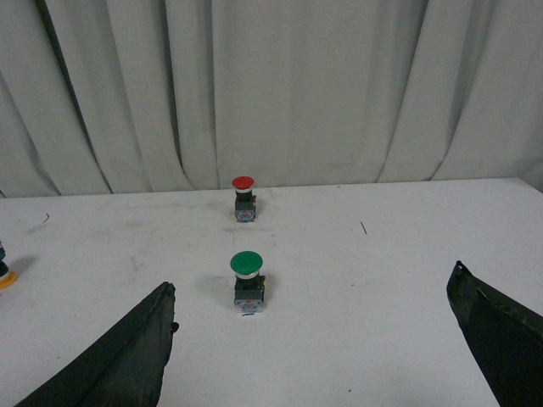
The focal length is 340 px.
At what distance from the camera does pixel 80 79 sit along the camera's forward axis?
55.7cm

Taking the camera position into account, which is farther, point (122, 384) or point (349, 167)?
point (349, 167)

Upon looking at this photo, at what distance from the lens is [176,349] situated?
1.254ft

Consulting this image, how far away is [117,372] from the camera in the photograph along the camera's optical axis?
0.228 feet

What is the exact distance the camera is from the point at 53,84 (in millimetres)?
565

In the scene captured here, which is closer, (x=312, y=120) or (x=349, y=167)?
(x=312, y=120)

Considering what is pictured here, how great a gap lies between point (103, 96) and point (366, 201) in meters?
0.51

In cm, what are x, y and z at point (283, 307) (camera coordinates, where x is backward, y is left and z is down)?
(-43.2, -1.5, 12.8)

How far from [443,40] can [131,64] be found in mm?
503

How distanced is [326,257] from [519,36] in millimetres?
472

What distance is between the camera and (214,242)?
1.813 ft

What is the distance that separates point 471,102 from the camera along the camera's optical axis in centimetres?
59.7

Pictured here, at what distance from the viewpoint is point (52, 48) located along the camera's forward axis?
1.805 feet

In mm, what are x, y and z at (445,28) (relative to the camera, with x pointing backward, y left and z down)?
(-527, -274, -282)

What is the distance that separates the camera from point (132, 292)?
46.3 centimetres

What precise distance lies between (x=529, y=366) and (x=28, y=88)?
71.7 centimetres

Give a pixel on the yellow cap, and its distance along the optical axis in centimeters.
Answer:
(6, 280), 47.9 centimeters

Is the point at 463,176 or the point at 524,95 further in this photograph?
the point at 463,176
